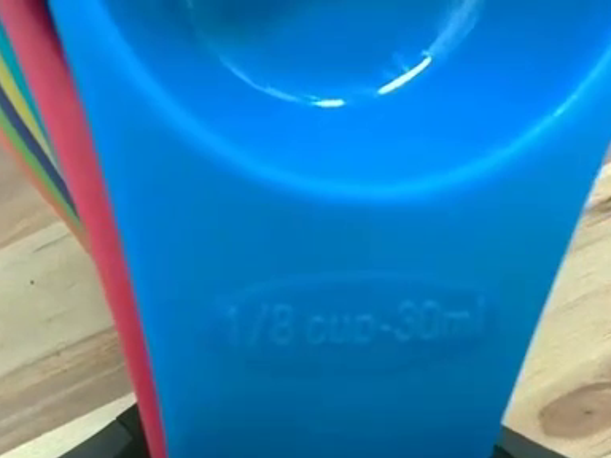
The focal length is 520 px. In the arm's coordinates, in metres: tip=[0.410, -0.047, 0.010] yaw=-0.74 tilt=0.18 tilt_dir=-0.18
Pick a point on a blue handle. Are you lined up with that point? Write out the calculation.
Blue handle: pixel (349, 209)
Going straight down, the gripper lands at: (295, 379)
Gap right in the picture: about -0.009 m (measured parallel to the ground, though from here the point appears right of the landing spot)
Gap up in the picture: about 0.041 m
Picture right, in the arm's axes = (cos(yaw), sin(yaw)) = (cos(-0.74), sin(-0.74)) = (0.738, -0.674)
Picture up, in the arm's axes = (-sin(yaw), cos(yaw)) = (0.674, 0.738)
Move = gap right * picture right + gap up * picture up = -0.009 * (0.738, -0.674) + 0.041 * (0.674, 0.738) = (0.021, 0.036) m
New position = tip + move = (0.410, -0.047) + (0.021, 0.036) = (0.431, -0.011) m
Length of the move = sqrt(0.021^2 + 0.036^2) = 0.042 m
Lined up (within 0.02 m)? 0.042 >= 0.02, so no
